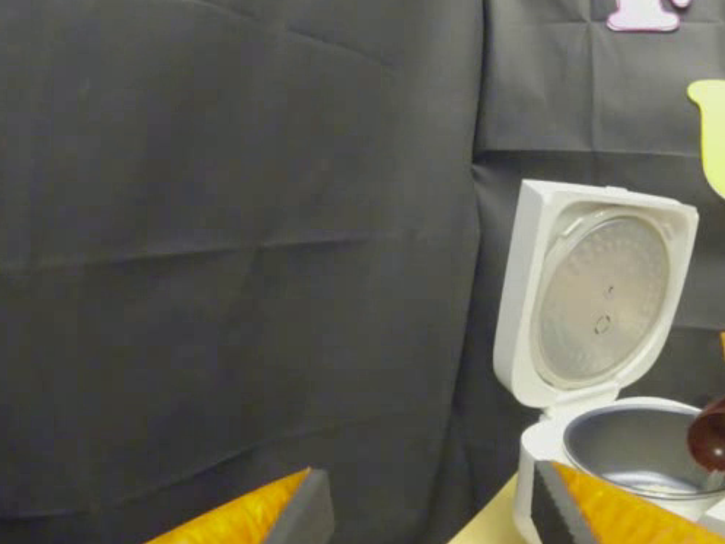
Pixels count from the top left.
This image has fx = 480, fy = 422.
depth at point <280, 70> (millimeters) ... 707
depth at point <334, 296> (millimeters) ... 859
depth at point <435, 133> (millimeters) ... 1007
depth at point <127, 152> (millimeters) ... 546
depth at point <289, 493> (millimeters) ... 132
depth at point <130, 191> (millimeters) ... 562
